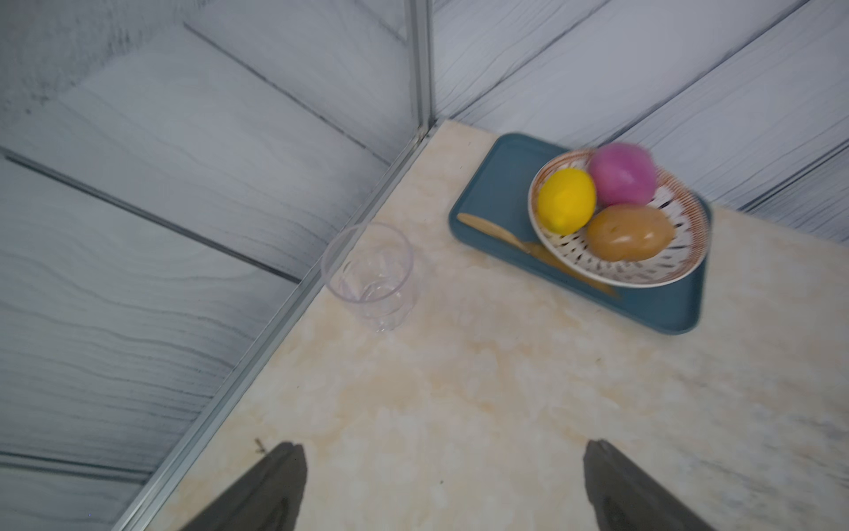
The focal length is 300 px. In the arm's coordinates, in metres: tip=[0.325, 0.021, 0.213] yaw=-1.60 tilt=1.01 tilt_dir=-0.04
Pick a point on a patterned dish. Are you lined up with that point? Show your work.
Patterned dish: at (679, 259)
Where the gripper would land if it went straight down: (430, 464)
Error right in the image ~ 0.279 m
Error up in the image ~ 0.188 m
Image right, in the arm's axes = (cos(yaw), sin(yaw)) = (cos(-1.60), sin(-1.60)) = (-0.029, -1.000)
Image up, in the arm's axes = (-sin(yaw), cos(yaw)) = (1.000, -0.029)
Move = error right * image right + error up * image up = 0.279 * (-0.029, -1.000) + 0.188 * (1.000, -0.029) = (0.180, -0.284) m
Target = tip + move = (0.325, 0.021) + (0.180, -0.284) = (0.505, -0.263) m
Distance to move = sqrt(0.180**2 + (-0.284)**2) = 0.336 m
Lined up (within 0.02 m)? 0.336 >= 0.02, so no
